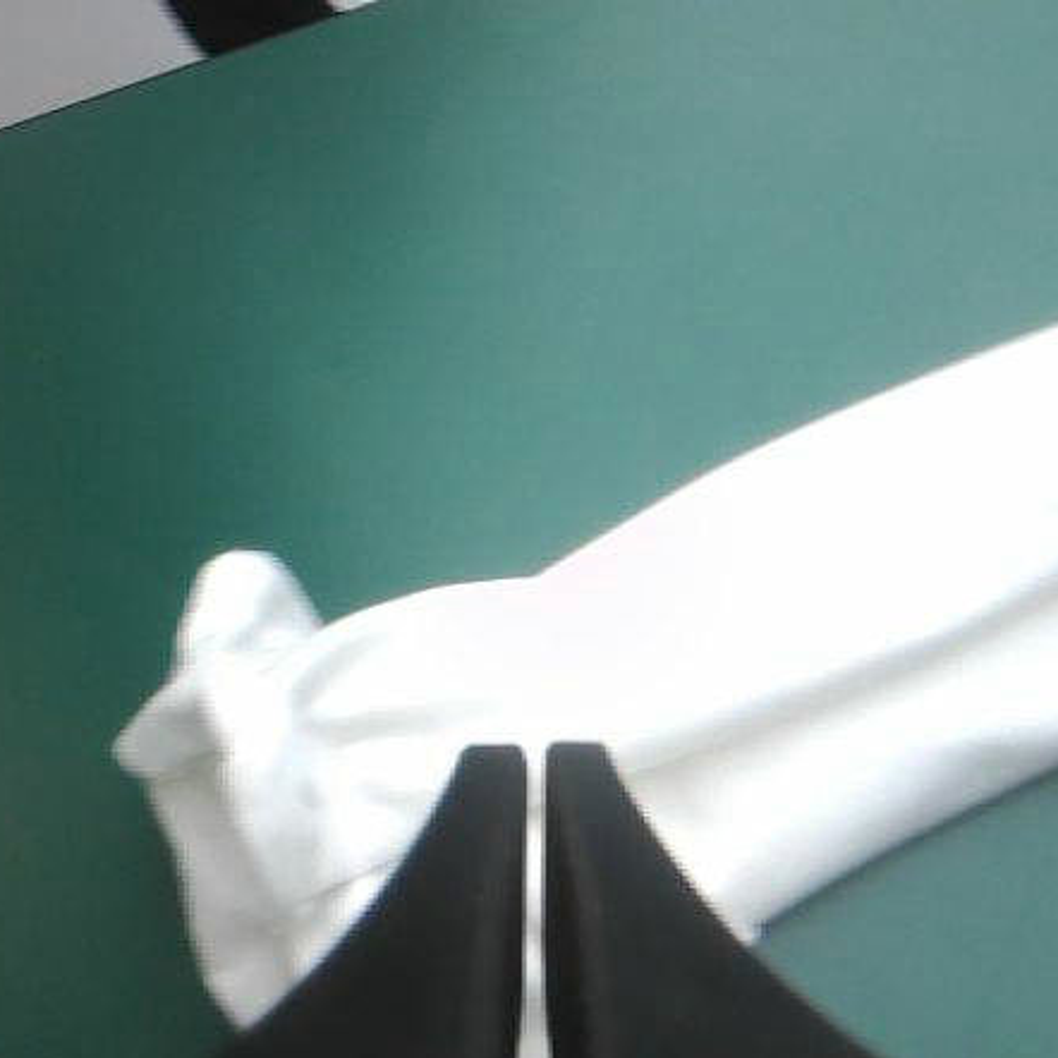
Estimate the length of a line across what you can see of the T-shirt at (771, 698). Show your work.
Physical size ≈ 13.0 cm
Opposite edges: (706, 478), (826, 882)
Apparent size = √((826 - 706)² + (882 - 478)²) = 421 px
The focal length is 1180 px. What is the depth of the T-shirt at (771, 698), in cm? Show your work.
Depth = focal length · physical size / apparent size = 1180 · 13.0 / 421 = 36.4 cm
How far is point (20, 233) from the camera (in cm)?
48.1
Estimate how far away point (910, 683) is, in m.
0.349
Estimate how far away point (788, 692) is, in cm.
35.2
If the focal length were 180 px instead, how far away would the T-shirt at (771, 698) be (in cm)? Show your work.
Depth = focal length · physical size / apparent size = 180 · 13.0 / 421 = 5.6 cm
